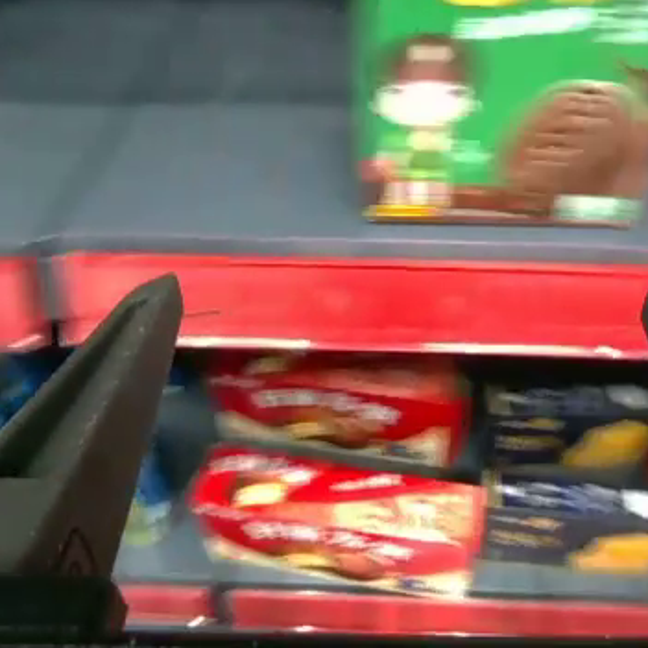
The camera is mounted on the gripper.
**Can you tell how far the red snack box at 336,521 is from the camera?**
Around 18.9 inches.

**What is the depth value of the green biscuit box at 527,78?**
Around 8.2 inches.

**How big is the red snack box at 336,521 along its longest side?**
Around 9.3 inches.

